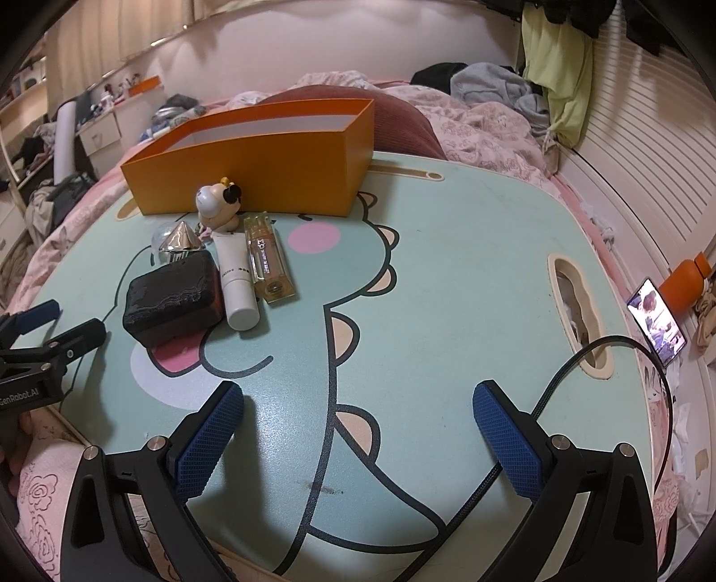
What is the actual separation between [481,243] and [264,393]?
169 mm

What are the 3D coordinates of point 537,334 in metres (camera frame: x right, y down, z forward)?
(0.103, 0.017, 0.133)

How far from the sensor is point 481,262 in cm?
16.9

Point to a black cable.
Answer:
[563,371]

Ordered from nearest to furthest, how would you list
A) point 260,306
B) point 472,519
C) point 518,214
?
1. point 472,519
2. point 260,306
3. point 518,214

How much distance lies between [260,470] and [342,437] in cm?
3.8

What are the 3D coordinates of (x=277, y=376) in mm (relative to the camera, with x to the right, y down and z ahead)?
(-37, 33, 121)

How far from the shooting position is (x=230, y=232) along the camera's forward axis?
192 millimetres

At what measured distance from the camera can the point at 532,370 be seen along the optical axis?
120mm

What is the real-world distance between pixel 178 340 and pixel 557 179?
0.984 metres

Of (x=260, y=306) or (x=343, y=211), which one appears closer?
(x=260, y=306)

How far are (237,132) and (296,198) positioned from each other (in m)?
0.176

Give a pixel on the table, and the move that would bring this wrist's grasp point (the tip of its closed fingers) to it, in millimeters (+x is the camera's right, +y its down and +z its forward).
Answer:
(447,250), offset (59, -73, 46)

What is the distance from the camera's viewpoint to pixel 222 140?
0.506ft

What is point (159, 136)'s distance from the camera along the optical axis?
922mm

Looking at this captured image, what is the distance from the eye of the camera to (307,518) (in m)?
0.082

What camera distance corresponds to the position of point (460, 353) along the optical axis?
0.128 meters

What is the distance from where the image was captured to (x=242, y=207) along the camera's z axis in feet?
0.672

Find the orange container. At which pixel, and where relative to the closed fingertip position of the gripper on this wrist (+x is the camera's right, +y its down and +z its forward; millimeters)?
(251, 178), offset (-81, -131, 51)

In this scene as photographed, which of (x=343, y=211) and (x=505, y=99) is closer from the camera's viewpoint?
(x=343, y=211)
